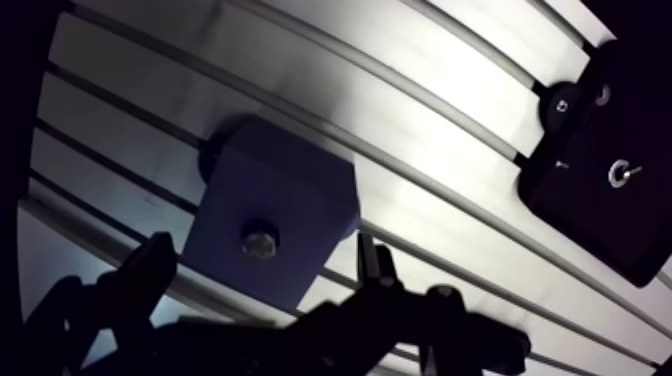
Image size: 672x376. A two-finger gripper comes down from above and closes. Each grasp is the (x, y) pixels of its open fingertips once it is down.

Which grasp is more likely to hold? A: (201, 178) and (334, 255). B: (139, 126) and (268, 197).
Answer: A

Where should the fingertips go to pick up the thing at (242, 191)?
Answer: [[198, 183], [337, 250]]

